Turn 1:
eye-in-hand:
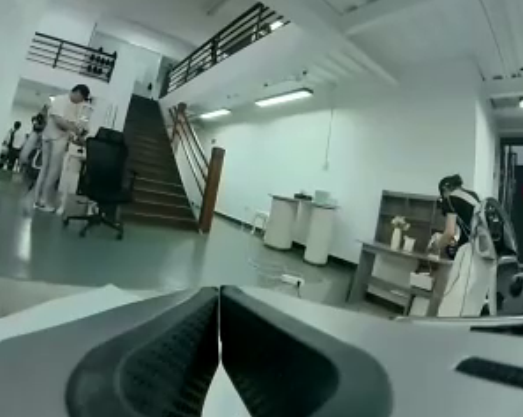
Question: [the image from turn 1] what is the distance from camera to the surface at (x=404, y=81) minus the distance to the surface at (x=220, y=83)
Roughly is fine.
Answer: -3 ft.

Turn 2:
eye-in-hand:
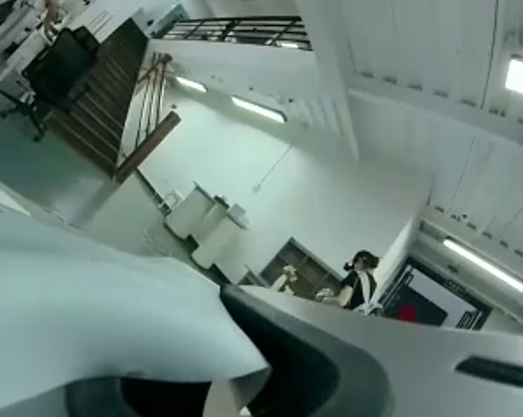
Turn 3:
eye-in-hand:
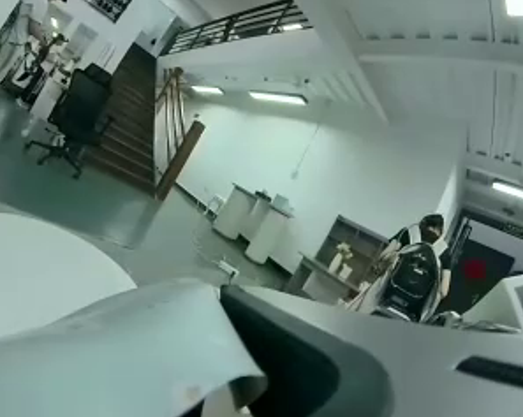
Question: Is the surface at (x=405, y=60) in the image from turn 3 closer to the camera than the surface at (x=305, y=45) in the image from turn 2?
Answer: Yes.

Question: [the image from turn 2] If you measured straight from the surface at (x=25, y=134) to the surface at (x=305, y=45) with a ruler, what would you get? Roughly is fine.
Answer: 12 ft.

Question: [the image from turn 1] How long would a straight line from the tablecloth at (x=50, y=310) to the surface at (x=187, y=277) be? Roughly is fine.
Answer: 5 ft.

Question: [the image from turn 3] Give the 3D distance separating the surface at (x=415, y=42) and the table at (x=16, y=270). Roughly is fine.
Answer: 9 ft.

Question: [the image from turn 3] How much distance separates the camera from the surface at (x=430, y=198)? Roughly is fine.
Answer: 9 ft.

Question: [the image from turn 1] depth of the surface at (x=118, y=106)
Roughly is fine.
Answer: 10 ft.

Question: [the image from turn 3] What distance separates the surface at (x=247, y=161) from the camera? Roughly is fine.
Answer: 15 ft.

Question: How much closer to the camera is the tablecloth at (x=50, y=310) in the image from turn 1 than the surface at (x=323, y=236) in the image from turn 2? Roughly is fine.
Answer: 9 ft.

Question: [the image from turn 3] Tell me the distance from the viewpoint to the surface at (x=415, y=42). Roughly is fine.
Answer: 6 ft.

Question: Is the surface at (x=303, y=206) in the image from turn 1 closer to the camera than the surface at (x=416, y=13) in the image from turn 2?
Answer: No.

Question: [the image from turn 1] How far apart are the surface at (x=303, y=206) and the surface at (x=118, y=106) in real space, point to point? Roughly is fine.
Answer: 9 ft.

